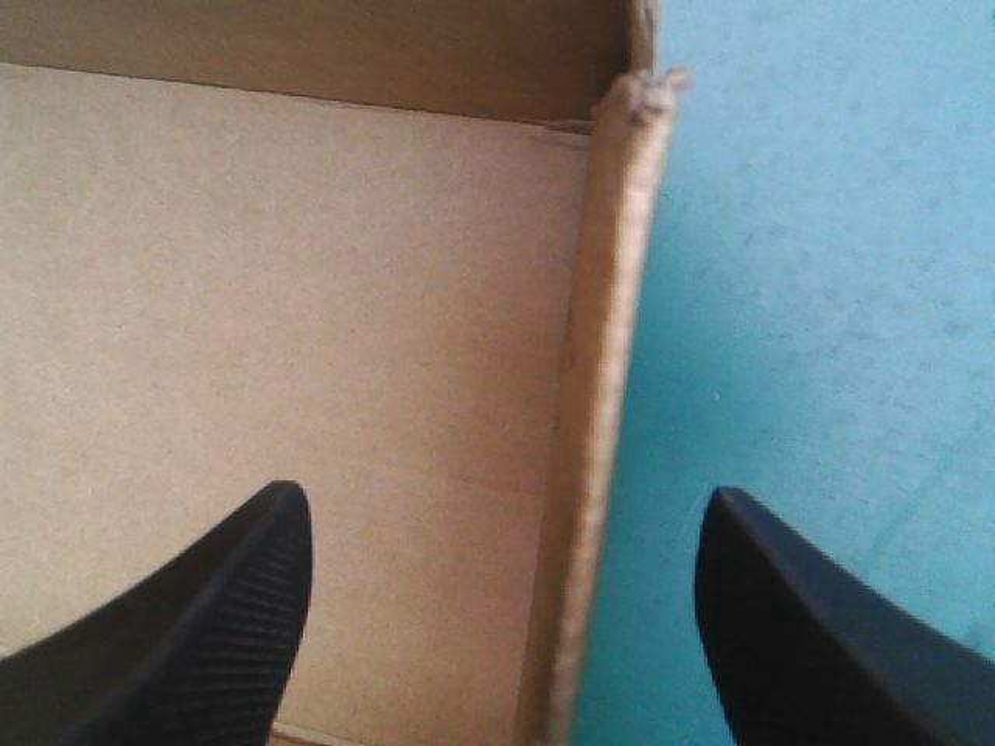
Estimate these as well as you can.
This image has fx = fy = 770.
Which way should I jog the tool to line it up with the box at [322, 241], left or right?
Left.
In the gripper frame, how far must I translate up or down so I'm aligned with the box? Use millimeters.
Up by 26 millimetres.
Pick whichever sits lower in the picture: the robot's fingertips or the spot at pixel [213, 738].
The spot at pixel [213, 738].
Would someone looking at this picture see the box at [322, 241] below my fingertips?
No.
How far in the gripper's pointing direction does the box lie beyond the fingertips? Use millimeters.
Approx. 94 millimetres.
